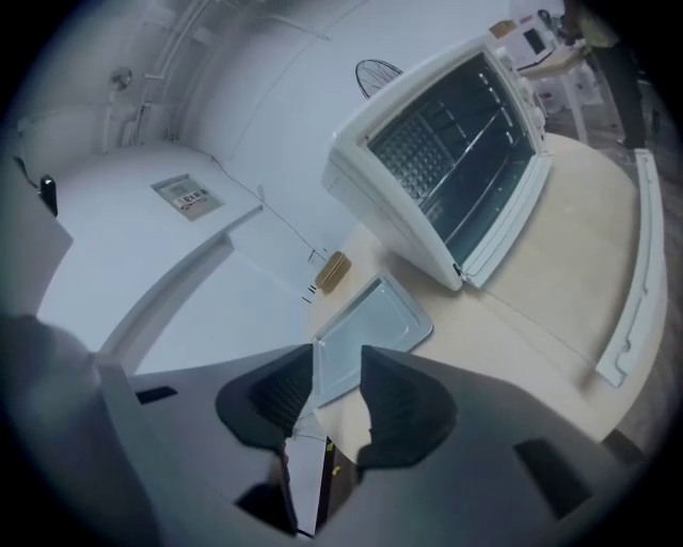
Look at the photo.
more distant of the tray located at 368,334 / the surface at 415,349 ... the tray located at 368,334
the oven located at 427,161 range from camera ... 0.36 m
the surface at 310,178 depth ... 1.53 m
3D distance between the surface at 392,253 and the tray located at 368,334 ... 0.23 m
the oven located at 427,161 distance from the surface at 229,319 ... 1.30 m
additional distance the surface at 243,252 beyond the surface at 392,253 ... 0.84 m
